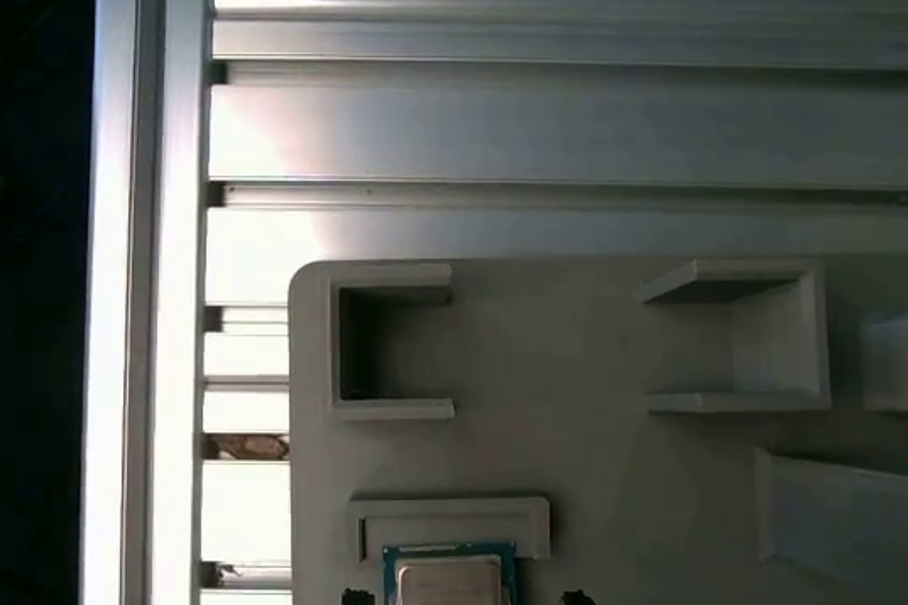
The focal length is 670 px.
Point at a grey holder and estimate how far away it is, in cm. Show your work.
Pixel: (760, 310)
Edge pixels: (734, 261), (734, 411)
Apparent size = 411 - 261 = 150 px
True size ≈ 3.8 cm
Depth = focal length * true size / apparent size = 670 * 3.8 / 150 = 17.0 cm
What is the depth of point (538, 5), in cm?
21.6
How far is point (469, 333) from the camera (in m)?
0.202
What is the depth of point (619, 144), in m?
0.214
